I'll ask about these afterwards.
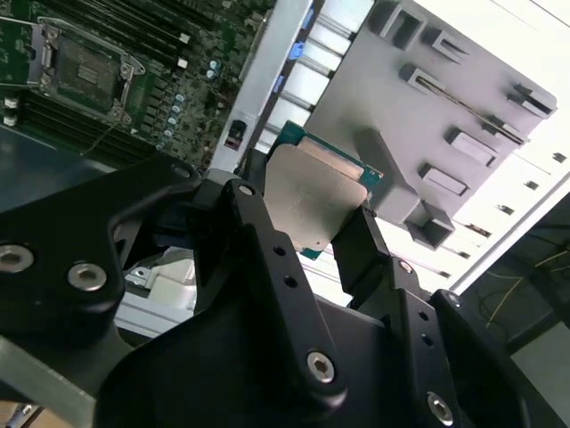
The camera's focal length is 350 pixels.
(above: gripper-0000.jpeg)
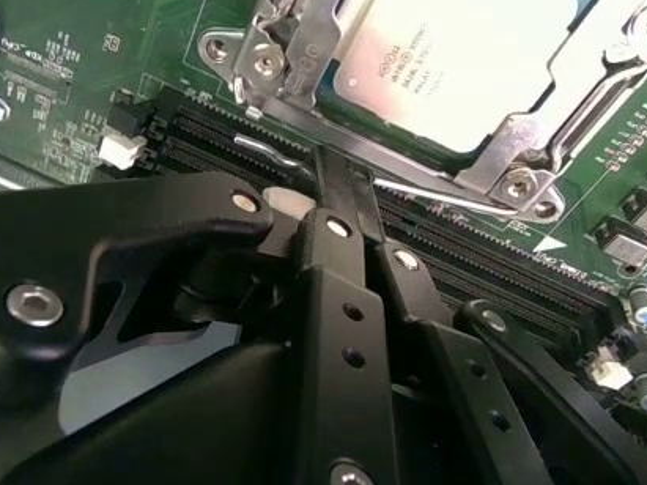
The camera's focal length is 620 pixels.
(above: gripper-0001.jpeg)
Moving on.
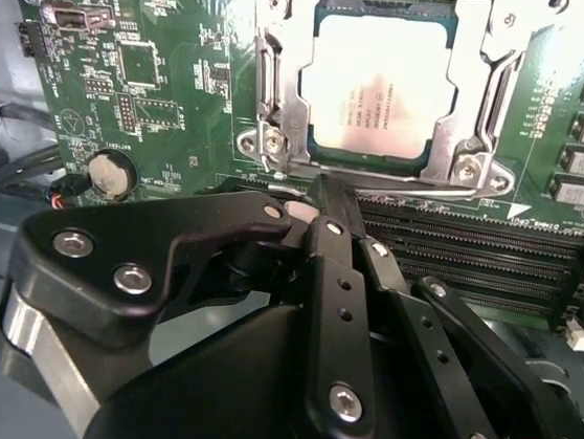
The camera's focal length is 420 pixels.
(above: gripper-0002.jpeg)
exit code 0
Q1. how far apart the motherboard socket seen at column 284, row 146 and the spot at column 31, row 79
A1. 5.4 inches

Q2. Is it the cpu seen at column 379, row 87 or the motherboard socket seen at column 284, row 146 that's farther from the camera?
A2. The motherboard socket

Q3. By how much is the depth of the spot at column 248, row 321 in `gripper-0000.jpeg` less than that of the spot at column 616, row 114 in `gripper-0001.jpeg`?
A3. 3.0 inches

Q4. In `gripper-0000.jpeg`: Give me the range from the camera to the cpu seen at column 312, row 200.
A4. 5.7 inches

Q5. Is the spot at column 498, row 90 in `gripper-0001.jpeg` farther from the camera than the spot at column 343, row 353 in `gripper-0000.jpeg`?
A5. Yes

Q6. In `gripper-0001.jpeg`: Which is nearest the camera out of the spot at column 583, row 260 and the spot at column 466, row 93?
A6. The spot at column 466, row 93

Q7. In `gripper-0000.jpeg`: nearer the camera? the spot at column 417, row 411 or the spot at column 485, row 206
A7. The spot at column 417, row 411

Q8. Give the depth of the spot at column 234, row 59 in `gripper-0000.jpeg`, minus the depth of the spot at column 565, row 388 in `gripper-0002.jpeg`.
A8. 7.5 inches

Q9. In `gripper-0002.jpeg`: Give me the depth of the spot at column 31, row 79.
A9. 7.9 inches

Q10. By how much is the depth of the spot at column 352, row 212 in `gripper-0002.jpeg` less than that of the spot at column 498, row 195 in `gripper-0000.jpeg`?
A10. 11.3 inches

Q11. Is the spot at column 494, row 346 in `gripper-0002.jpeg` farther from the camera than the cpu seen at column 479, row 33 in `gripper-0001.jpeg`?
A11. No

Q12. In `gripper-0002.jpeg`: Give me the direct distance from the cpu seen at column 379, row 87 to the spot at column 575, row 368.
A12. 5.2 inches

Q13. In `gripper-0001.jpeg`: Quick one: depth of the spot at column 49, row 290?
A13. 2.8 inches

